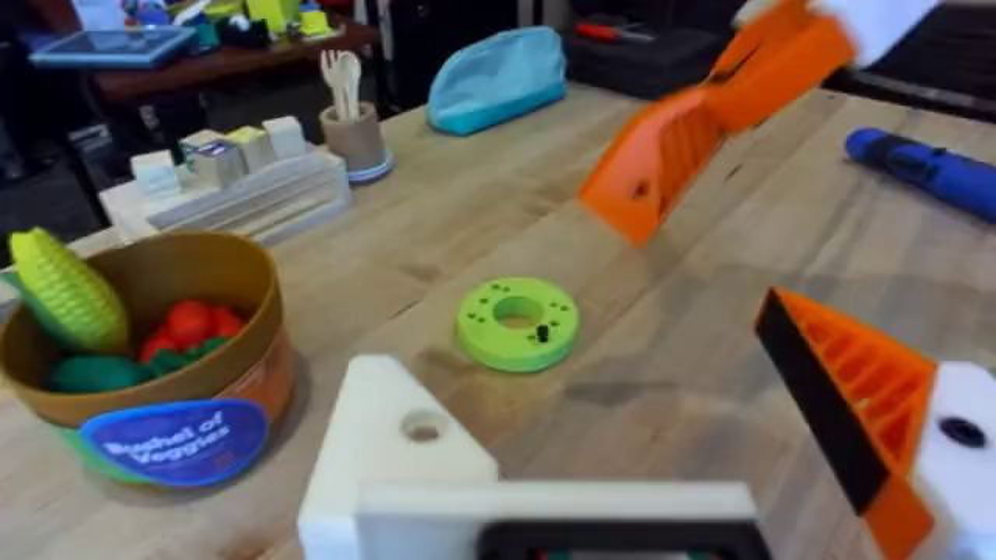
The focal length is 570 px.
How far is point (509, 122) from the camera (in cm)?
74.9
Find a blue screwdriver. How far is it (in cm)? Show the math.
Position in the image: (926, 164)
Edge pixels: (917, 189), (935, 148)
Span in pixels = √((935 − 917)² + (189 − 148)²) = 45 px
True span ≈ 4.3 cm
Depth = focal length × true span / span in pixels = 570 × 4.3 / 45 = 54.5 cm
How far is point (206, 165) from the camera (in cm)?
49.7
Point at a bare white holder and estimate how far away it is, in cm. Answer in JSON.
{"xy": [396, 451], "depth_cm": 10.0}
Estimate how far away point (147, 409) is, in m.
0.267
